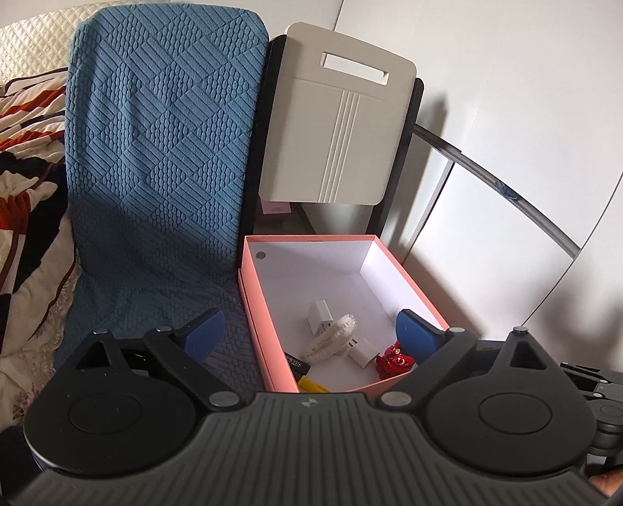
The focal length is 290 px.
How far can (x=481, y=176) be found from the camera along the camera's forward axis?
534mm

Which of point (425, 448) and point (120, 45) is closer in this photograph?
point (425, 448)

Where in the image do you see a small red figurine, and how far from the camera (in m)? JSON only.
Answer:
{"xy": [393, 360], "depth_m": 0.443}

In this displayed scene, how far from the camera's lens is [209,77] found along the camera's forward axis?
0.391 metres

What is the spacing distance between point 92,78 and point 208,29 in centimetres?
20.7

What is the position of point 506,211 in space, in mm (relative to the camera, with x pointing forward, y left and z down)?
(488, -391, -65)

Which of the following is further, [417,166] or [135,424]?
[417,166]

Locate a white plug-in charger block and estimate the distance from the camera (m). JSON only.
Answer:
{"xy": [318, 313], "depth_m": 0.514}

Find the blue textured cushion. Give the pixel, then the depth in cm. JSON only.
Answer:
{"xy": [156, 156], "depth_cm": 42.9}

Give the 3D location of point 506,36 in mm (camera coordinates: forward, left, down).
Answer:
(402, -428, -453)

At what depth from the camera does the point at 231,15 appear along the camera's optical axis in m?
0.344

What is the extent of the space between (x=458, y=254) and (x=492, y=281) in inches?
4.27

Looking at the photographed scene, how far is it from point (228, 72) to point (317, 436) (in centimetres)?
48.3

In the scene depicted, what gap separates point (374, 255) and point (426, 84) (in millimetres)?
494

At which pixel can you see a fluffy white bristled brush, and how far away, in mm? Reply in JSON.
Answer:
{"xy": [331, 337], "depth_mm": 479}

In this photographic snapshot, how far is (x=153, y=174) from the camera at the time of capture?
1.455ft

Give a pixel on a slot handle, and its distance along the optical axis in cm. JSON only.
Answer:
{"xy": [355, 69], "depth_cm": 47.6}

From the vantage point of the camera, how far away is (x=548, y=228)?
0.403m

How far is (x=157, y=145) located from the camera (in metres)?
0.421

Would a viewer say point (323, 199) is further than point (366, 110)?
Yes

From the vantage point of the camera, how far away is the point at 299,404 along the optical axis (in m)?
0.059

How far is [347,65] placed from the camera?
0.469 meters
